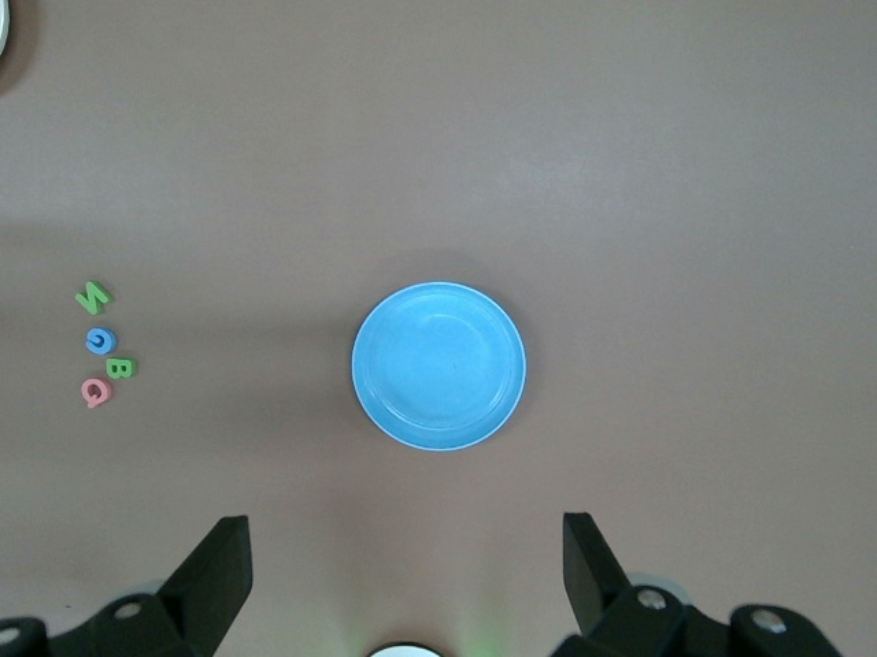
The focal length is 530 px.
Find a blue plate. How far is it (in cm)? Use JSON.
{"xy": [440, 362], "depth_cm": 62.2}
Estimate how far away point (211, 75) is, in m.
0.580
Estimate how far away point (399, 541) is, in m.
0.668
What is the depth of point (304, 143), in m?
0.589
